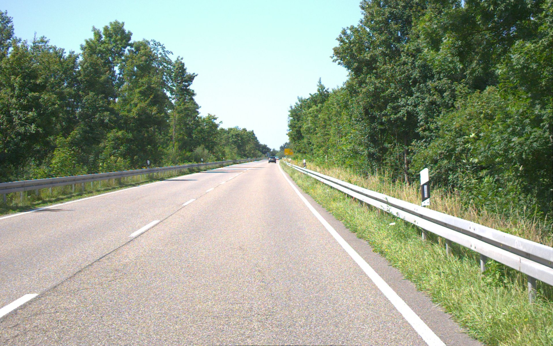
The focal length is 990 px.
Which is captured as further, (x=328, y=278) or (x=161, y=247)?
(x=161, y=247)

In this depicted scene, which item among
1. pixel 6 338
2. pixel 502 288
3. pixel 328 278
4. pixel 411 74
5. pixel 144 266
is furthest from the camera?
pixel 411 74

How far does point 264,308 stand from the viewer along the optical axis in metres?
10.1

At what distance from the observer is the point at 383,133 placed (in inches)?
1944

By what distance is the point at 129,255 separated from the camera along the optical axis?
1544cm

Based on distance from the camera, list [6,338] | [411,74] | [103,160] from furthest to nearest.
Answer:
[103,160]
[411,74]
[6,338]

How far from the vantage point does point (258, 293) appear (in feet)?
36.5

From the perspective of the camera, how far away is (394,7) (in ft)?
147

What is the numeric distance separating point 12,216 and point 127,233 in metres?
6.55

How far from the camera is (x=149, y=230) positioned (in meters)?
20.3

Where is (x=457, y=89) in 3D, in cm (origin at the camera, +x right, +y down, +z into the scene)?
(763, -330, 4123)

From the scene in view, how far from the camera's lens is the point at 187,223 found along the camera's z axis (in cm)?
2253

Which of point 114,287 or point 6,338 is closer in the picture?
point 6,338

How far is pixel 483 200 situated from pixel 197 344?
23196 millimetres

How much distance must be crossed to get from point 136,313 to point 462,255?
16.1 feet

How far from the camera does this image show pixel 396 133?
50496 millimetres

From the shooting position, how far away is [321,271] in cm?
1339

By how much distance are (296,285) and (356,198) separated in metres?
17.2

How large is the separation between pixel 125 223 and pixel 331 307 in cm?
1306

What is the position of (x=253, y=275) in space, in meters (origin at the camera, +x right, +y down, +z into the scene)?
(-0.27, 1.35, 12.66)

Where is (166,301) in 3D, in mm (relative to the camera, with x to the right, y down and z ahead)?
(-1130, 1372, 10336)

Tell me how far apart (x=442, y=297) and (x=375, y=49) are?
122ft

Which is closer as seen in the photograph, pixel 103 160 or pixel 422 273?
pixel 422 273
